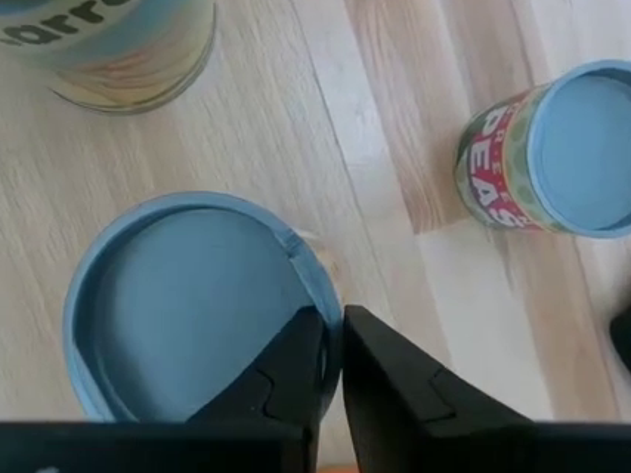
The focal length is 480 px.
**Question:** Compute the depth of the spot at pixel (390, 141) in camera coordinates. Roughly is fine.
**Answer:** 0.23 m

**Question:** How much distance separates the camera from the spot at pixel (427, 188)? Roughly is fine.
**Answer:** 0.23 m

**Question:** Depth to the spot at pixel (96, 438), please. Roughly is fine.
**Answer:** 0.03 m

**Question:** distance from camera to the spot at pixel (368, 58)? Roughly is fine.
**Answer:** 0.22 m

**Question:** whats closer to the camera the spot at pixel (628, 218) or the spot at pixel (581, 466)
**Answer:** The spot at pixel (581, 466)

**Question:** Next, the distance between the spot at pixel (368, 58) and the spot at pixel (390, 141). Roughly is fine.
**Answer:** 0.04 m

